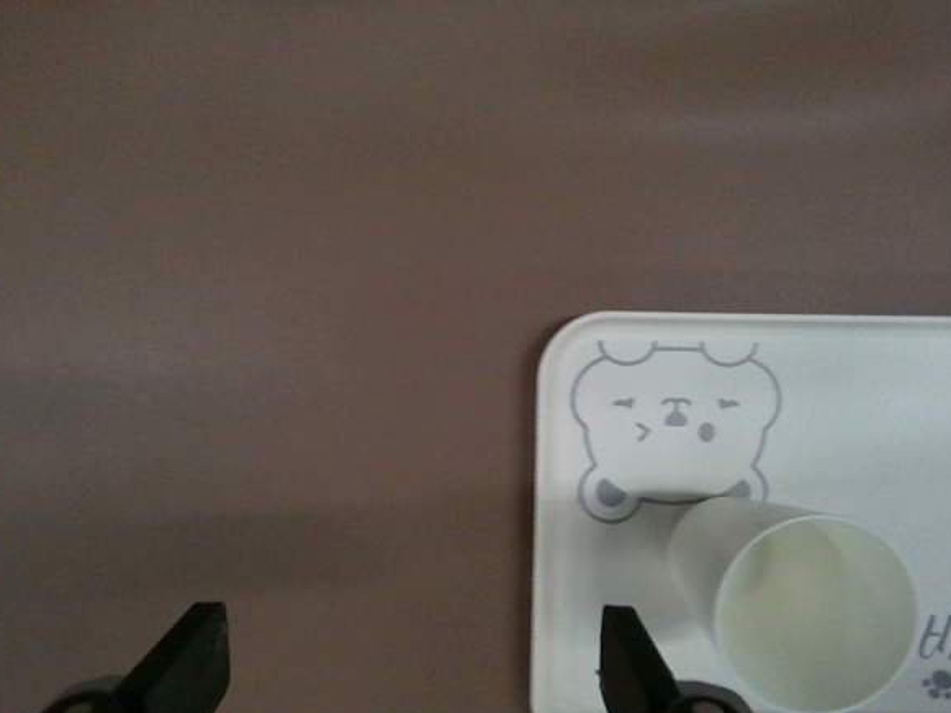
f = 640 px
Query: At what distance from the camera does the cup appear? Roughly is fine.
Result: 311 millimeters
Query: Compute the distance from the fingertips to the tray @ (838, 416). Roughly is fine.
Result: 254 millimeters
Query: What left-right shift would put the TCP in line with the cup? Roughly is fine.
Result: Right 183 millimeters
